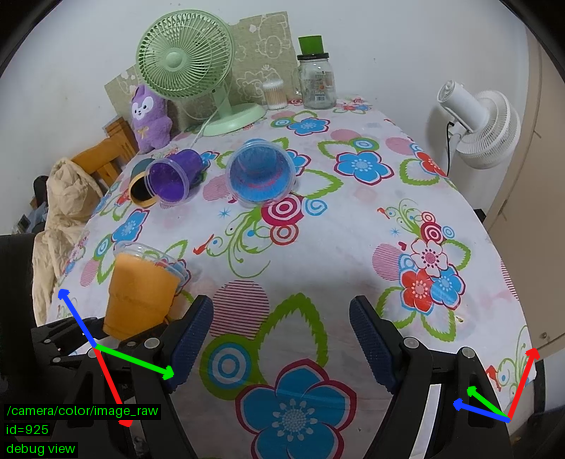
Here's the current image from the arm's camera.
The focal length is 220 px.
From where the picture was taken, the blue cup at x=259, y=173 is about 28 cm away.
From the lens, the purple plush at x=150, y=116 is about 45 cm away.
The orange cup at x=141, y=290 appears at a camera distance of 15 cm.
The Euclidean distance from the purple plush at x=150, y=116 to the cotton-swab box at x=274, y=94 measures 34 cm.
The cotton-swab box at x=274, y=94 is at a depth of 45 cm.
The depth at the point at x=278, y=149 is 22 cm.
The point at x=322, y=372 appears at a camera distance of 13 cm.
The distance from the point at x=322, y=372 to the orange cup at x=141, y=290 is 16 cm.
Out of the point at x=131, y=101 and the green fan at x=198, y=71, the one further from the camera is the point at x=131, y=101.
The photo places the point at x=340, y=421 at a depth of 11 cm.
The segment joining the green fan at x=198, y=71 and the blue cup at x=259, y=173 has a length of 27 cm.
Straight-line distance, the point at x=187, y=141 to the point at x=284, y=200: 39 cm.
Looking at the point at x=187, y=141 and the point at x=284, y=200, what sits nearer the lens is the point at x=284, y=200.
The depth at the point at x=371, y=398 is 11 cm.
